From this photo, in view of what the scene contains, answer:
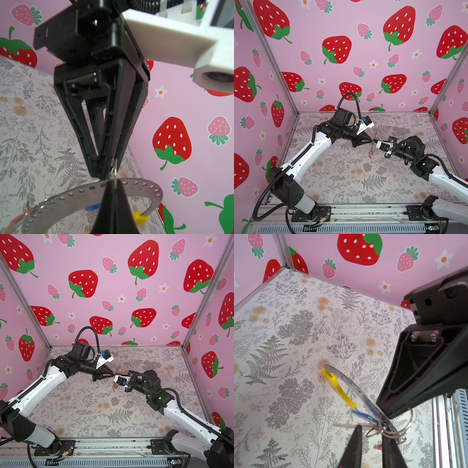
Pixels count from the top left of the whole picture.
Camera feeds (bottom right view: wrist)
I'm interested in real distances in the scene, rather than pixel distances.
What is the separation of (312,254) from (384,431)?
0.755 m

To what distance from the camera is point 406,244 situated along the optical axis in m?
0.483

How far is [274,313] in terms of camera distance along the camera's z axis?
20.75 inches

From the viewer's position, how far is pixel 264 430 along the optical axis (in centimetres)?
33.7

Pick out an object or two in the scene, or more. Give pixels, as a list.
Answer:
- yellow segment (338, 388)
- blue tag (363, 414)

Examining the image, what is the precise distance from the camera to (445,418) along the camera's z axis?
1.189 feet

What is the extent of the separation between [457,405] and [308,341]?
540 mm

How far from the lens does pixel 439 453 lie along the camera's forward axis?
312mm

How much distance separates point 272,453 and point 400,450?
0.989 ft

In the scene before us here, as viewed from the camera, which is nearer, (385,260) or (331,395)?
(331,395)

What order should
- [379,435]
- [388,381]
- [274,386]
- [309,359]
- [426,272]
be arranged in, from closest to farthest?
[388,381] < [379,435] < [274,386] < [309,359] < [426,272]

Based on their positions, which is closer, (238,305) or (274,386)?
(274,386)

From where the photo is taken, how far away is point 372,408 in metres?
0.096

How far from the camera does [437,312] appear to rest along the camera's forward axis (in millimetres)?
97

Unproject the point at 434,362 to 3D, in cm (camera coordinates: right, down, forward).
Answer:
(5.7, 0.7, 8.1)

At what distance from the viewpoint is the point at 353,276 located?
649mm

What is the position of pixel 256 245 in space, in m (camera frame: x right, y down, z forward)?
(-0.342, -0.366, 0.572)

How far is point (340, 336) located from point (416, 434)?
1.251 ft
